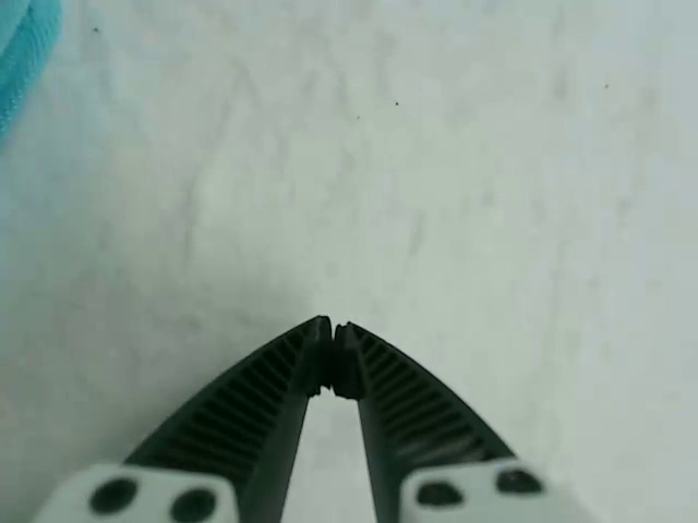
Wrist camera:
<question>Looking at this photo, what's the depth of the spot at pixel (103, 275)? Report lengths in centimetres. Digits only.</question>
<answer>15.3</answer>
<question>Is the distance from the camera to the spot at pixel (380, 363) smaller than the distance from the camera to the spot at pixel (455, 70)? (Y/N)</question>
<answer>Y</answer>
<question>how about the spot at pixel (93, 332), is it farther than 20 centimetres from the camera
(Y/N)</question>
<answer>N</answer>
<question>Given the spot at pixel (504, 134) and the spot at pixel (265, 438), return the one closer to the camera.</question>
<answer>spot at pixel (265, 438)</answer>
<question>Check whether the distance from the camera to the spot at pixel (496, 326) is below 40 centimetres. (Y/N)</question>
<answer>Y</answer>
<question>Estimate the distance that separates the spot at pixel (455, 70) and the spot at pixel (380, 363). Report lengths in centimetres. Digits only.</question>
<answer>12.5</answer>
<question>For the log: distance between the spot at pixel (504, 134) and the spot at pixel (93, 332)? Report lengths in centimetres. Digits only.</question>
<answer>15.7</answer>
